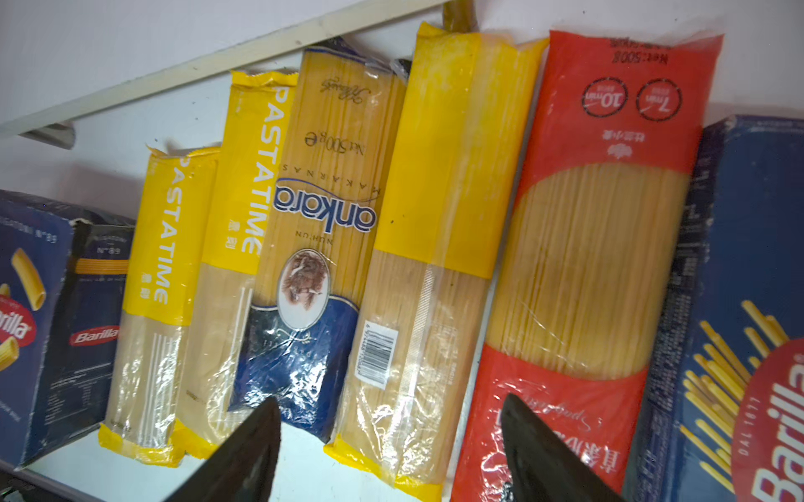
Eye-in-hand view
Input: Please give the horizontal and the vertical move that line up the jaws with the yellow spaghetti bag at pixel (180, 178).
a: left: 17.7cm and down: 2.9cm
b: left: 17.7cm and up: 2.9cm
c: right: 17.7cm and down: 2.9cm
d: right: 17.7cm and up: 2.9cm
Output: b
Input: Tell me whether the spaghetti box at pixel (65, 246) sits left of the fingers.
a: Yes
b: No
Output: a
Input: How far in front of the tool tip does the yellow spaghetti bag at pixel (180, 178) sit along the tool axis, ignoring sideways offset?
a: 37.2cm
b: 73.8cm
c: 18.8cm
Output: c
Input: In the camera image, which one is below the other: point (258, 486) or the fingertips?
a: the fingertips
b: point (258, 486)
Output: b
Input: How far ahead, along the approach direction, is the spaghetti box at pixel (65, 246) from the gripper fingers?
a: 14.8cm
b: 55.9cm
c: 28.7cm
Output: a
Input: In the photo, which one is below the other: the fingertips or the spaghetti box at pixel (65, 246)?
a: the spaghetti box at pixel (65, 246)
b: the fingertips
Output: b
